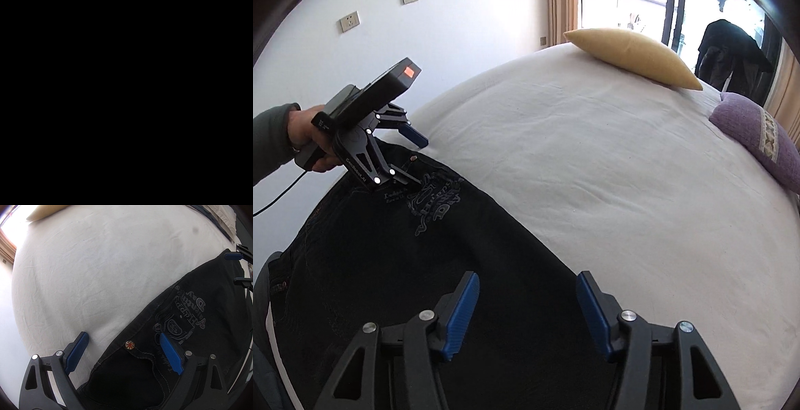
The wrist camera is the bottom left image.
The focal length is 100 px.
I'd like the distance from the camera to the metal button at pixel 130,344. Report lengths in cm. About 11.5 centimetres from the camera.
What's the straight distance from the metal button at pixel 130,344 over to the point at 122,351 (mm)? About 13 millimetres, straight-line.
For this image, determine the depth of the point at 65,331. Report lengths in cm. The camera is 11.9 centimetres from the point at 65,331.
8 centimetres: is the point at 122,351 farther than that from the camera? Yes.
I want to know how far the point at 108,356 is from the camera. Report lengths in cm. It's 11.1 centimetres away.
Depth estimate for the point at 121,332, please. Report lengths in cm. Looks like 12.2 centimetres.
